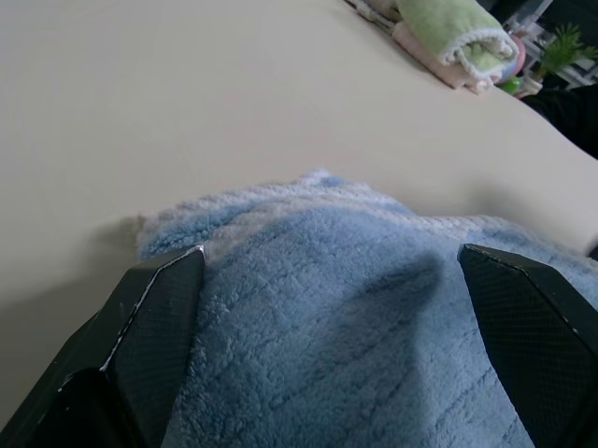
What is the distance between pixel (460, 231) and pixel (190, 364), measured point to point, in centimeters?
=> 10.0
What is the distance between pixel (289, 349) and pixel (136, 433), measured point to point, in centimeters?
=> 3.3
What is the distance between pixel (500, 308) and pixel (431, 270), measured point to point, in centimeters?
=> 2.6
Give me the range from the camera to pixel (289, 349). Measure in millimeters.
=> 81
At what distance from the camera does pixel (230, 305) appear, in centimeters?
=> 8.5
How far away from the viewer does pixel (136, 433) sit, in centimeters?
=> 6.1
